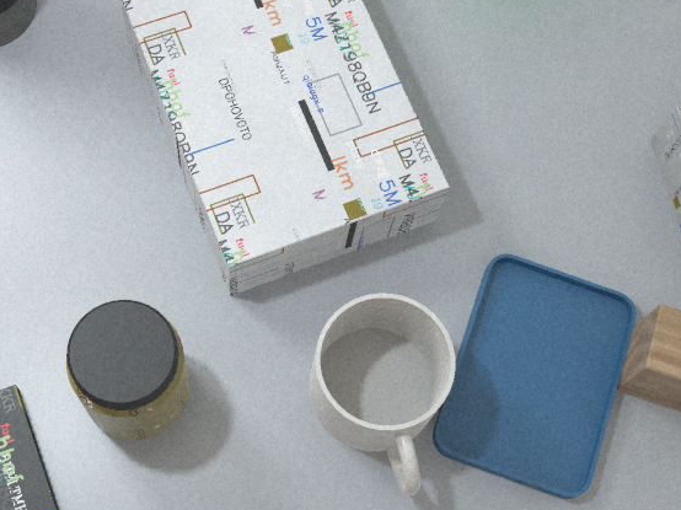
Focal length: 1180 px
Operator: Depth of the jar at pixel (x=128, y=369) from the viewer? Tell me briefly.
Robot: 69 cm, roughly.
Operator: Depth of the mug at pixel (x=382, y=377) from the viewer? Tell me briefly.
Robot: 80 cm, roughly.
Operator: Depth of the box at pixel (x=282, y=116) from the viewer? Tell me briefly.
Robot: 79 cm, roughly.
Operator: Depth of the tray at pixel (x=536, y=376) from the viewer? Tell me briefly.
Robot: 81 cm, roughly.
